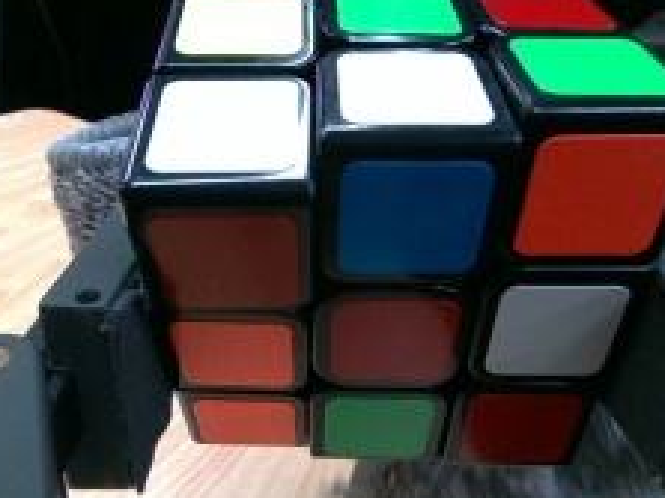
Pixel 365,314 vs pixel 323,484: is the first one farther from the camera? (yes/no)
no
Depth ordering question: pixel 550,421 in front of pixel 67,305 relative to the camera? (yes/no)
no
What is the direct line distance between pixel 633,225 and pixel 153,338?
60mm
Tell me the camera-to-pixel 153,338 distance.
83mm
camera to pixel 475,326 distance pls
84mm
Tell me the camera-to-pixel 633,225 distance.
75mm
